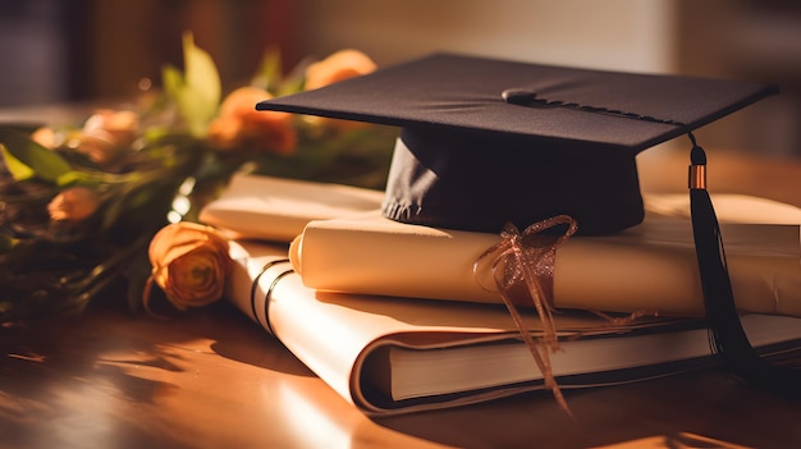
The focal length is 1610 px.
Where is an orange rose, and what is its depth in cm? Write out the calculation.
Location: (188, 264)
Endpoints: (186, 221), (191, 306)
Apparent size = sqrt((191 - 186)^2 + (306 - 221)^2) = 85 px
Physical size ≈ 5.4 cm
Distance = focal length * physical size / apparent size = 1610 * 5.4 / 85 = 102.3 cm
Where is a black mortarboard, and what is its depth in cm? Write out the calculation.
Location: (518, 134)
Endpoints: (257, 108), (776, 88)
Apparent size = sqrt((776 - 257)^2 + (108 - 88)^2) = 519 px
Physical size ≈ 30.9 cm
Distance = focal length * physical size / apparent size = 1610 * 30.9 / 519 = 95.9 cm
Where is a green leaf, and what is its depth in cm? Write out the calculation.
Location: (198, 87)
Endpoints: (191, 33), (201, 136)
Apparent size = sqrt((201 - 191)^2 + (136 - 33)^2) = 103 px
Physical size ≈ 8.8 cm
Distance = focal length * physical size / apparent size = 1610 * 8.8 / 103 = 137.6 cm
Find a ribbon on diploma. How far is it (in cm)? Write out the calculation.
Location: (530, 282)
Endpoints: (512, 225), (566, 409)
Apparent size = sqrt((566 - 512)^2 + (409 - 225)^2) = 192 px
Physical size ≈ 10.8 cm
Distance = focal length * physical size / apparent size = 1610 * 10.8 / 192 = 90.6 cm
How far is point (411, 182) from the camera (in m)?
0.974
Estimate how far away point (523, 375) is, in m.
0.889
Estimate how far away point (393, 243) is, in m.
0.929
